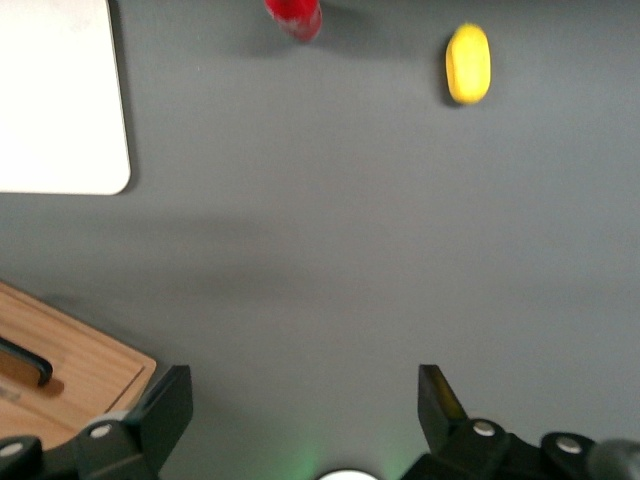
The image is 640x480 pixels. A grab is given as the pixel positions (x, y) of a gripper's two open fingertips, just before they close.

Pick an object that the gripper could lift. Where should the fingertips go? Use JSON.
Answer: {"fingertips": [[427, 73], [499, 59]]}

